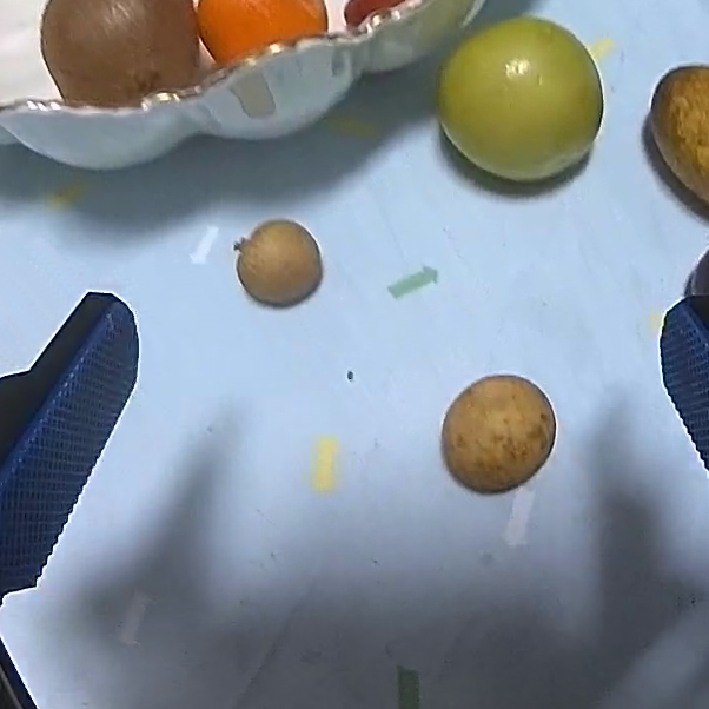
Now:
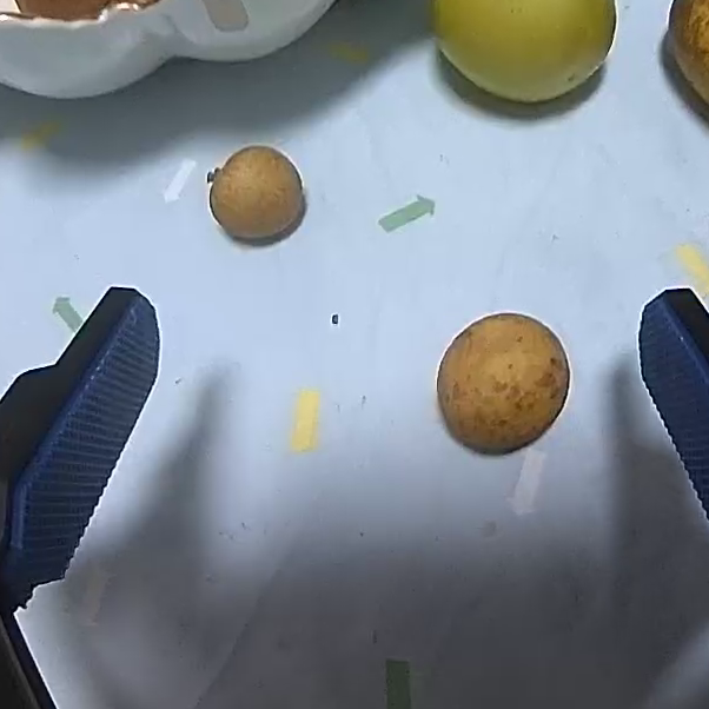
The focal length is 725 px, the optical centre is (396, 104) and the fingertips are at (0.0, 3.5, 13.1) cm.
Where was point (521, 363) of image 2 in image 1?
[515, 417]
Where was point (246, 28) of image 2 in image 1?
[272, 115]
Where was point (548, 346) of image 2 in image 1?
[538, 404]
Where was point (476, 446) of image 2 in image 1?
[475, 488]
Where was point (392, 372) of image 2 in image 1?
[403, 424]
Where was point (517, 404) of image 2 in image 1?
[511, 452]
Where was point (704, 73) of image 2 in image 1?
[681, 158]
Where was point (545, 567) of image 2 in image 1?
[536, 590]
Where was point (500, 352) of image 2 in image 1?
[497, 408]
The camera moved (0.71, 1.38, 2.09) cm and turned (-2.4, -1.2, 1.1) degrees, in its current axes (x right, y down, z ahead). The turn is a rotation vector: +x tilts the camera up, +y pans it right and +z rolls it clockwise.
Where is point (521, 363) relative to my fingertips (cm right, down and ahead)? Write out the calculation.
In image 1: (515, 417)
Lens distortion: too large to triangulate
Depth ≈ 12.7 cm
Right of the camera ≈ 2.3 cm
Down from the camera ≈ 4.8 cm
Offset = (right, down, depth) − fingertips = (2.3, 4.8, 12.7) − (0.0, 3.5, 13.1) = (2.3, 1.3, -0.4) cm
If I closed now, would that point be between the fingertips? maybe
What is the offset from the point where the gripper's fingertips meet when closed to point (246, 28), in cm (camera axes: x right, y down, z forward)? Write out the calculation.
In image 1: (272, 115)
Lens distortion: small
Without the rotation = (272, 115) rotated by (2.4, 1.2, -1.1) degrees = (287, 87)
Shift in y = 87 − 28 = 59 px
Pixels from centre = 87 − 104 = -17 px
Depth = (focal length × move down − pixels from centre × move ahead) / shift = (725 × 1.38 − (-17) × 2.09) / 59 = (1000.5 − (-35.53)) / 59 = 1036.03 / 59 = 17.6 cm
Right of the camera = (x − centre x) × depth / focal length = (246 − 396) × 17.6 / 725 = -3.6 cm
Down from the camera = (y − centre y) × depth / focal length = (28 − 104) × 17.6 / 725 = -1.8 cm
Offset = (right, down, depth) − fingertips = (-3.6, -1.8, 17.6) − (0.0, 3.5, 13.1) = (-3.6, -5.3, 4.5) cm
If I closed now, would that point be between the fingertips? no
